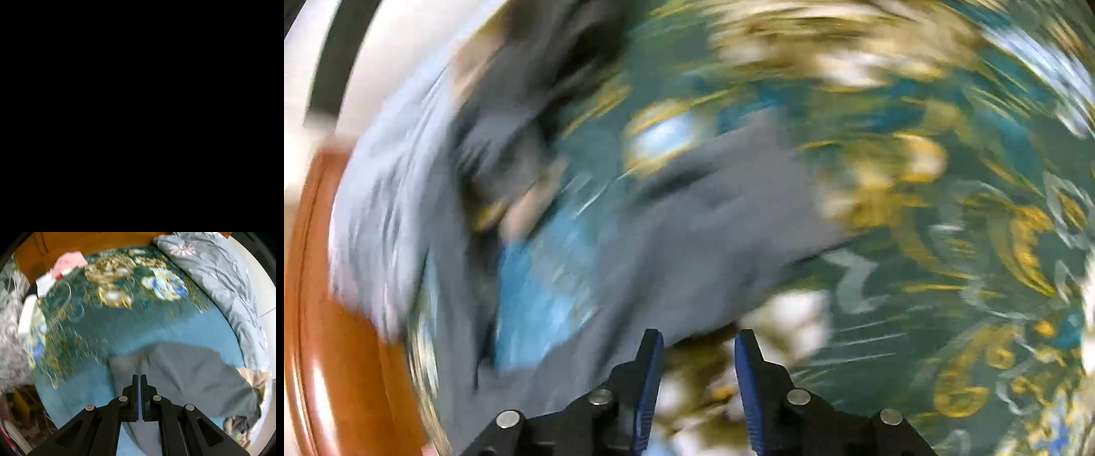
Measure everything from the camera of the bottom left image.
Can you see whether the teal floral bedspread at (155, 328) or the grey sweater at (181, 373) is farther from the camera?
The teal floral bedspread
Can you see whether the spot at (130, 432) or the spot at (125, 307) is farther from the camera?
The spot at (125, 307)
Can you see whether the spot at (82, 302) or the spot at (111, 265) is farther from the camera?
The spot at (111, 265)
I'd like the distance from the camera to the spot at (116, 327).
258 mm
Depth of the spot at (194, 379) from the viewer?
238 mm
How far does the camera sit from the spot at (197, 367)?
248 mm
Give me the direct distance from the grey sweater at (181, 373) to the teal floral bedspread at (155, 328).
135 mm
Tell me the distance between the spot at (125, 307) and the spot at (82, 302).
129 mm
